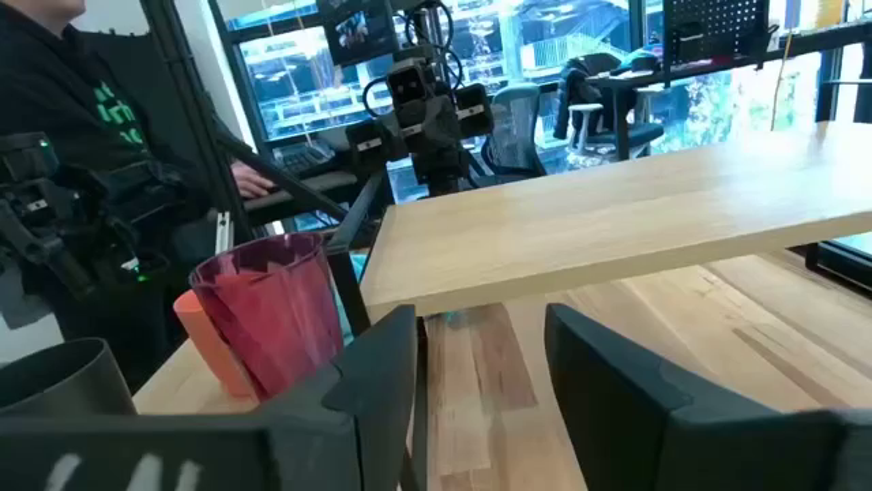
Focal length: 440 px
Q: How far do the arm's fingertips sit from the mid-sized black cup?
A: About 26.6 cm from the mid-sized black cup.
